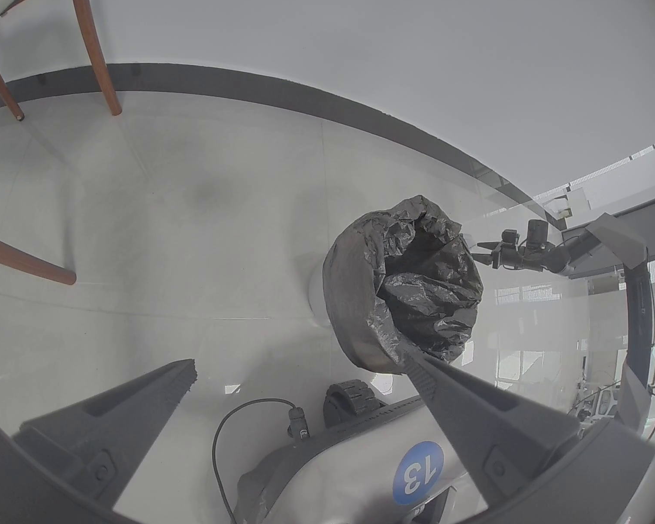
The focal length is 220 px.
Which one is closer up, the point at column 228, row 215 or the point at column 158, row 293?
the point at column 158, row 293

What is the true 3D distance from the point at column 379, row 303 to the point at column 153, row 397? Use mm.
217 millimetres

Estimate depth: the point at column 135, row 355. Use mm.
299 millimetres

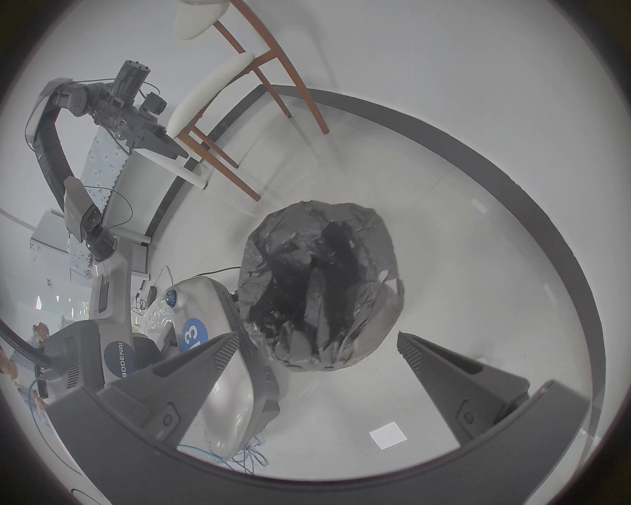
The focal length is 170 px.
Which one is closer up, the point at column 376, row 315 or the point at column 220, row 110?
the point at column 376, row 315

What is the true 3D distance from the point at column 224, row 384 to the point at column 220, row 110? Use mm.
1665 millimetres

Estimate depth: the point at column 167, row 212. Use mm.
1283 millimetres

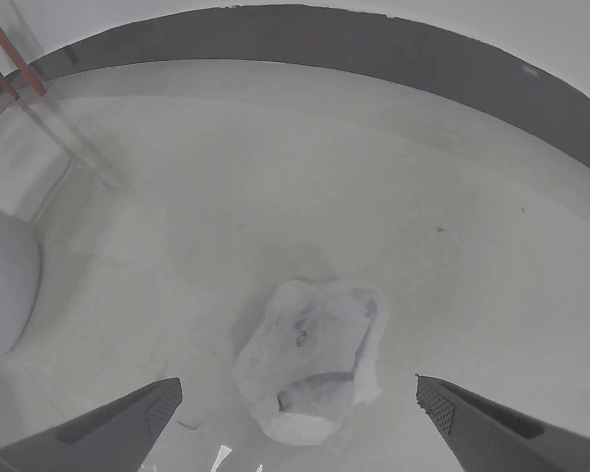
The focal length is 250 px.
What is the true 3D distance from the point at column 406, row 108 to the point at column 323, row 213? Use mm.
175 millimetres

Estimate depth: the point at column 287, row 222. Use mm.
213 millimetres

